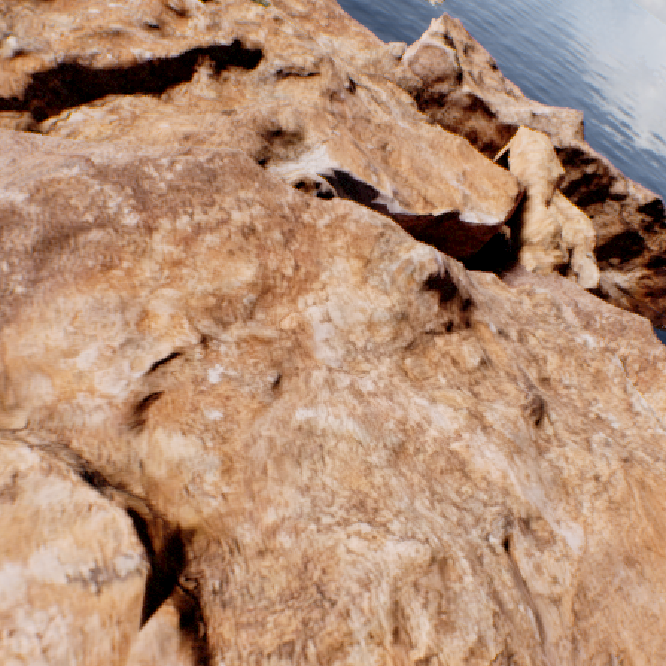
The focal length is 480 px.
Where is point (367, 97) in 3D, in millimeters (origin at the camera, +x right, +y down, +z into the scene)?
(3158, -19682, 43080)

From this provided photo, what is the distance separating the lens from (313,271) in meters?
23.9

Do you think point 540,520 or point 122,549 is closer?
point 122,549

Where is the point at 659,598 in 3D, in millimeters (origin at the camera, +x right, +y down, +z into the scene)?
(13673, 11096, 17759)

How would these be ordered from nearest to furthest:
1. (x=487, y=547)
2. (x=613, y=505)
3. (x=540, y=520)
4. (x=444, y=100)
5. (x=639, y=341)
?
1. (x=487, y=547)
2. (x=540, y=520)
3. (x=613, y=505)
4. (x=639, y=341)
5. (x=444, y=100)

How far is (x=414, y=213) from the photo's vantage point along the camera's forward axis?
3275cm

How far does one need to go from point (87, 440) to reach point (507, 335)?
22.5 m

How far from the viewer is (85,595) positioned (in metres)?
11.3

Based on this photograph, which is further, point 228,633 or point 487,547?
point 487,547

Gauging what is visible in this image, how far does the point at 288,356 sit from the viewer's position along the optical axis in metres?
20.3

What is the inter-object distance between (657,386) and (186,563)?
1488 inches

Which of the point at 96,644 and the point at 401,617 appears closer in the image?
the point at 96,644

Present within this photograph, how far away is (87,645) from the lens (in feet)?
35.4

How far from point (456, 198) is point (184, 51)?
21196 mm

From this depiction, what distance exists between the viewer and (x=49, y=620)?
35.7ft

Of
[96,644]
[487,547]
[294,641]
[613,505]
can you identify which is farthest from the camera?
[613,505]

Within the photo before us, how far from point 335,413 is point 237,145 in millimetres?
16782

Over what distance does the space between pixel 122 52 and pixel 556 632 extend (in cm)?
3606

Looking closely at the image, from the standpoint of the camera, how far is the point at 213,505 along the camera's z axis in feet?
48.5

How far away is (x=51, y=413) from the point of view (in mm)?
15220

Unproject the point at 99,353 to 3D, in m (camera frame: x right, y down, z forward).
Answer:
(-7.86, 0.83, 16.93)

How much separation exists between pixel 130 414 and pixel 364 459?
8.16m

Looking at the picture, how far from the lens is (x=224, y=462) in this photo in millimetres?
15824
